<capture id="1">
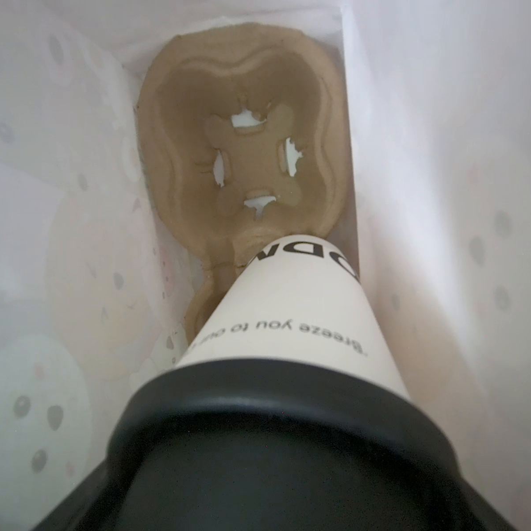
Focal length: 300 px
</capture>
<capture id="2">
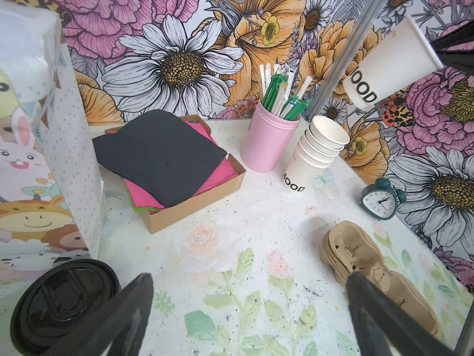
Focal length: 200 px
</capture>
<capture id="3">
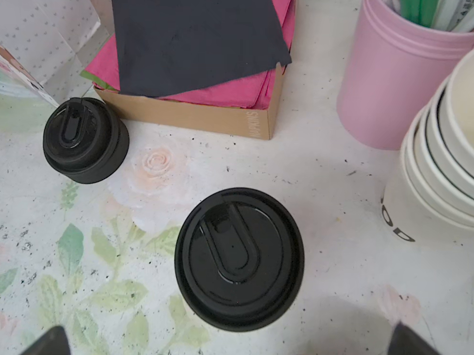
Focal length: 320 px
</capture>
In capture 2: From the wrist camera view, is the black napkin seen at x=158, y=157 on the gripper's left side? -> Yes.
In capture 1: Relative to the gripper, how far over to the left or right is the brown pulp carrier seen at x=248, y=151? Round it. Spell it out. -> Two centimetres to the left.
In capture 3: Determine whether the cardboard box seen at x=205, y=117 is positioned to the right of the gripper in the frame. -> No.
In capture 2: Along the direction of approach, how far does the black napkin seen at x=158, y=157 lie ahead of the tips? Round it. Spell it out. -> Twenty-eight centimetres.
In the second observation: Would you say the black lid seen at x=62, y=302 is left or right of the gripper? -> Left.
